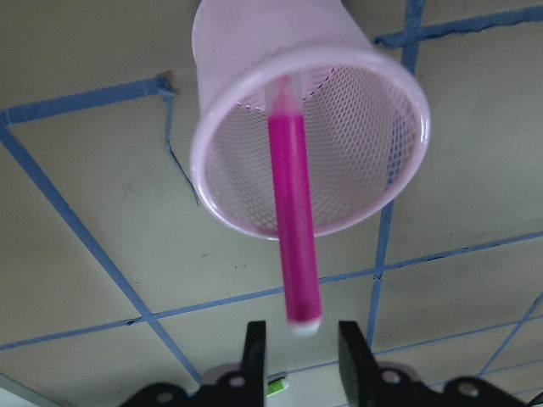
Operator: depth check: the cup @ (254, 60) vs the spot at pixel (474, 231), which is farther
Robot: The spot at pixel (474, 231).
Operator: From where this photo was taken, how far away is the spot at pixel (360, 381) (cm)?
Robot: About 12.0 cm.
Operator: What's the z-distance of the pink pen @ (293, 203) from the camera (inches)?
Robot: About 5.3 in.
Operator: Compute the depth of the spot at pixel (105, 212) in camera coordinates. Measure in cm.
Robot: About 28.4 cm.
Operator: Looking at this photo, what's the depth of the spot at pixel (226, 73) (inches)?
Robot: About 5.1 in.
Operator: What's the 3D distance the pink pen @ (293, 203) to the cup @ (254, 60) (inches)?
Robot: About 1.9 in.
